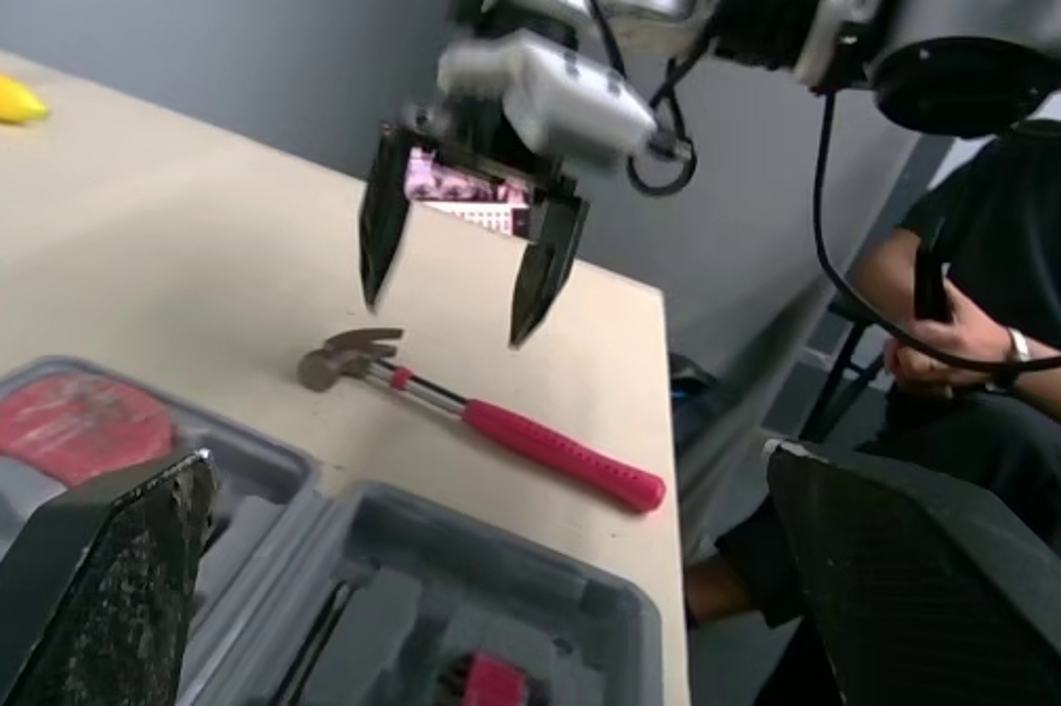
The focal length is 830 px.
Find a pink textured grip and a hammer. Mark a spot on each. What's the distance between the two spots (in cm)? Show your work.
Pink textured grip: pixel (635, 488), depth ≈ 37.2 cm
Hammer: pixel (360, 351), depth ≈ 40.7 cm
Gap in the image plane ≈ 14.1 cm
Depth gap = 40.7 - 37.2 = 3.5 cm
Total distance = √(gap in the image plane² + depth gap²) = √(14.1² + 3.5²) = 14.5 cm
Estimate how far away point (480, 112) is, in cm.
31.3
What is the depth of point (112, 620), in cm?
7.1
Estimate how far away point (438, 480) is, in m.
0.348
